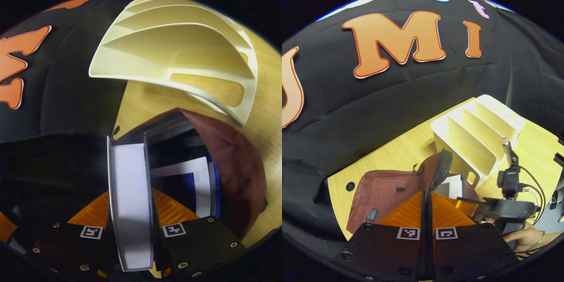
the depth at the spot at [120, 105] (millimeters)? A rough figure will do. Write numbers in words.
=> Five hundred five millimetres
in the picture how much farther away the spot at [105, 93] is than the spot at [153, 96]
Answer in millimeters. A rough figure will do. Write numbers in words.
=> One hundred two millimetres
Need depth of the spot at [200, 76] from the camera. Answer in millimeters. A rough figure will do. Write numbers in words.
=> One hundred ninety-four millimetres
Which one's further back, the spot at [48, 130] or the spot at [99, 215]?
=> The spot at [48, 130]
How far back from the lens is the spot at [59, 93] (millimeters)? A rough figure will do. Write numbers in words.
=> Three hundred twenty-three millimetres
